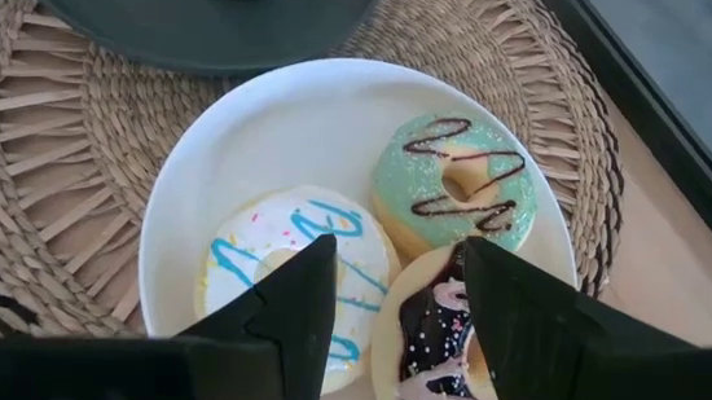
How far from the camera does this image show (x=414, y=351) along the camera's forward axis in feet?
0.445

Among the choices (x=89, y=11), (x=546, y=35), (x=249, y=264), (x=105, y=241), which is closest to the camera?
(x=249, y=264)

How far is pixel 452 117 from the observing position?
0.211 m

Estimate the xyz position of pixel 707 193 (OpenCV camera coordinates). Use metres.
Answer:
(0.229, -0.004, 0.268)

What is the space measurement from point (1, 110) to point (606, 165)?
1.092 feet

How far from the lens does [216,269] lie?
0.509ft

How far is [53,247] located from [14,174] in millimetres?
40

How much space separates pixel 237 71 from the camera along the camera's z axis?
0.197m

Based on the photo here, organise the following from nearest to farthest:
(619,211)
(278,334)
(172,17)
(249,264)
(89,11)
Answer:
(278,334) → (249,264) → (89,11) → (172,17) → (619,211)

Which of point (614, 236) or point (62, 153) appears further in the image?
point (614, 236)

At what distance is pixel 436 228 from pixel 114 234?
0.465 feet

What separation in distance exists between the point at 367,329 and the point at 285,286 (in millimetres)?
88

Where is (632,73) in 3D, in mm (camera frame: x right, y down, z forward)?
(194, -89, 289)

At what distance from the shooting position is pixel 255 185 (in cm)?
20.2

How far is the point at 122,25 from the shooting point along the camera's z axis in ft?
0.698

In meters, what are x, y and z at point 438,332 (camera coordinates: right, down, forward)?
(0.027, 0.043, 0.137)

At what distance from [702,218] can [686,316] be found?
73 millimetres

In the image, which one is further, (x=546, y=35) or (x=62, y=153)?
(x=546, y=35)

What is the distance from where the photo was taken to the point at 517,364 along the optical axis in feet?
0.260

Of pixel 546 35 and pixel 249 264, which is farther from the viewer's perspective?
pixel 546 35

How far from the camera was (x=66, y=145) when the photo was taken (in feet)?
0.646

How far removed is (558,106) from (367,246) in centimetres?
18.7

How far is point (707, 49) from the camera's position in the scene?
1751mm
